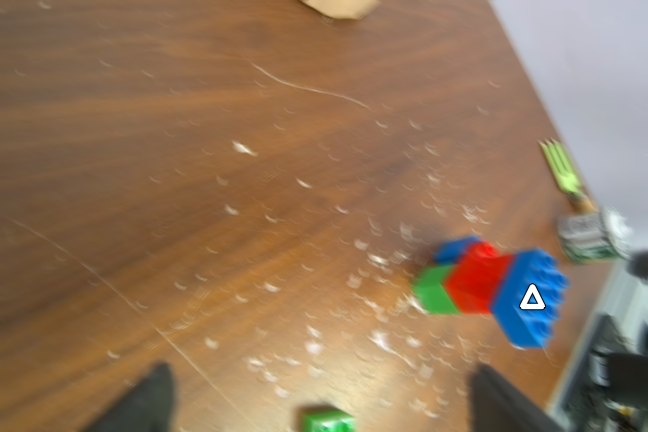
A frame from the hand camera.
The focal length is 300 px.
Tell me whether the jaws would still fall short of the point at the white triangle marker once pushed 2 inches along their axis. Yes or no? Yes
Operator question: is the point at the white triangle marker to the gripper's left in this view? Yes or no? No
